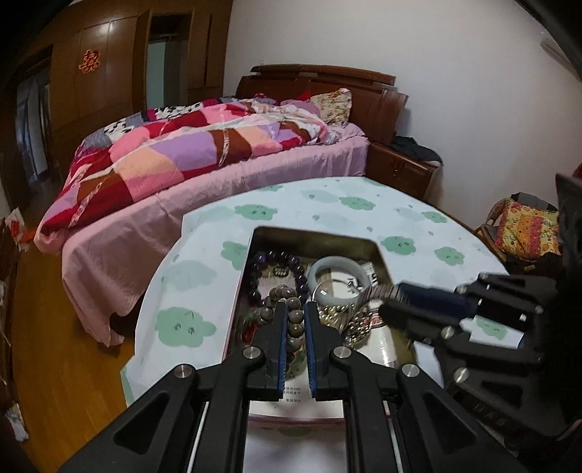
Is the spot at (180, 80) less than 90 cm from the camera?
Nope
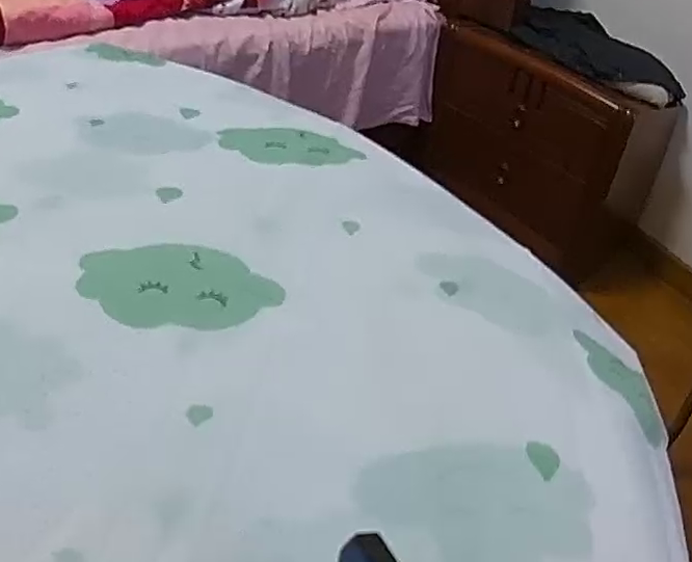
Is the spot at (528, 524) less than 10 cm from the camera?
Nope
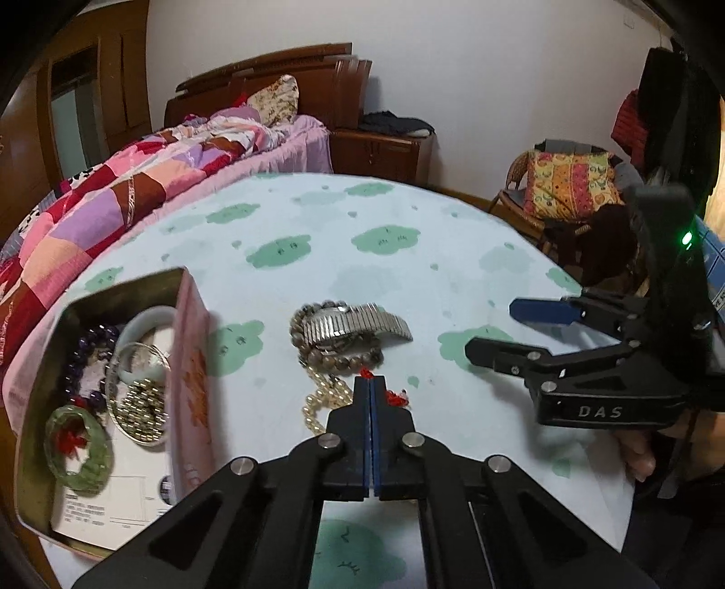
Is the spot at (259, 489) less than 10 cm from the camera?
Yep
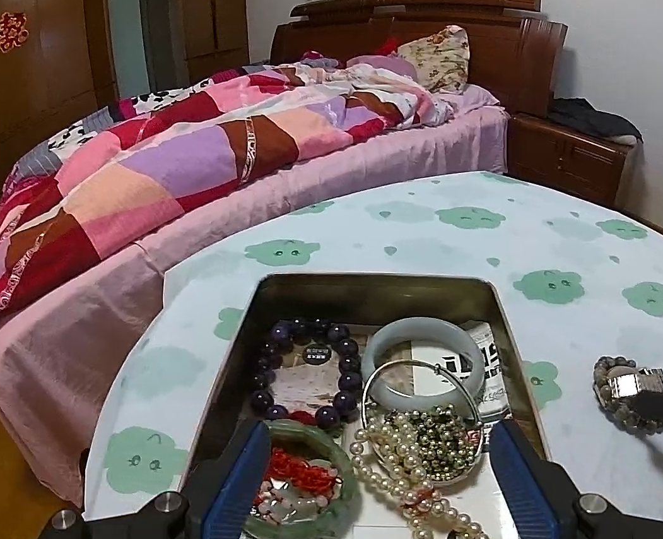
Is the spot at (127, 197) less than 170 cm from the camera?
Yep
